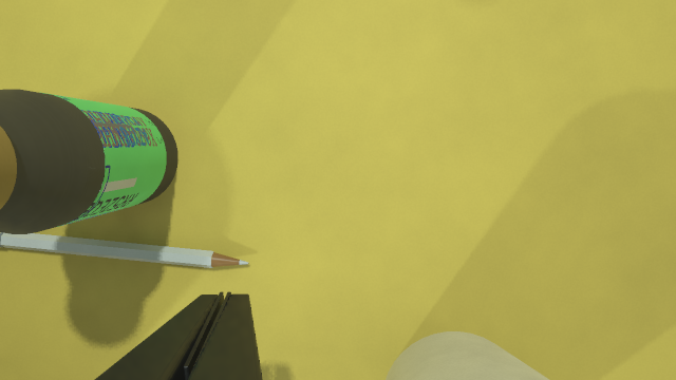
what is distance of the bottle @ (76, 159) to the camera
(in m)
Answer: 0.154 metres
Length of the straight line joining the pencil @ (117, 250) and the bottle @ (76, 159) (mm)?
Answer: 91 millimetres
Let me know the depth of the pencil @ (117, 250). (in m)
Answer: 0.236 metres
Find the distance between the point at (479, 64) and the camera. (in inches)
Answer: 9.1 inches
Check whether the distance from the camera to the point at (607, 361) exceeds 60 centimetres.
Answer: no
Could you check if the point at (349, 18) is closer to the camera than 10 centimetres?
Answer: no
